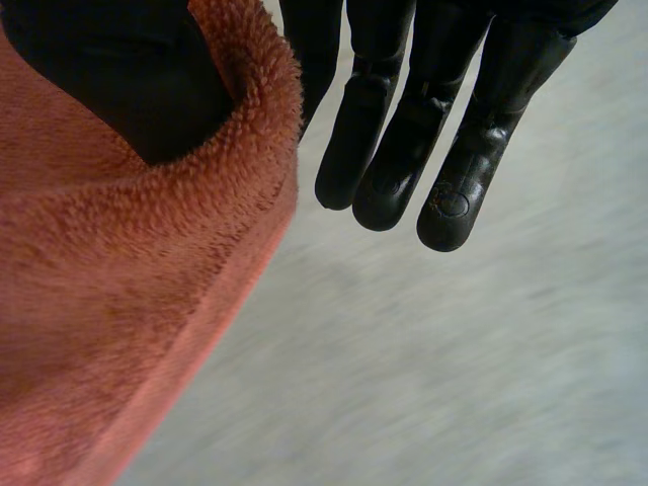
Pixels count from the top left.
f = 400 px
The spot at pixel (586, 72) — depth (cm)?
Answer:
about 56.9 cm
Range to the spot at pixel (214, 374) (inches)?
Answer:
about 20.1 in
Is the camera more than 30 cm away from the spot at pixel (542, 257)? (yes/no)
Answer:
yes
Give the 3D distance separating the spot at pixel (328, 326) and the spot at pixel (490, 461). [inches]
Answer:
about 11.4 in
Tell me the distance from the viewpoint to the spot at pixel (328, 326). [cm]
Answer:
about 53.5 cm
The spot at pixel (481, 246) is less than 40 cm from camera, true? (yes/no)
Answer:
no
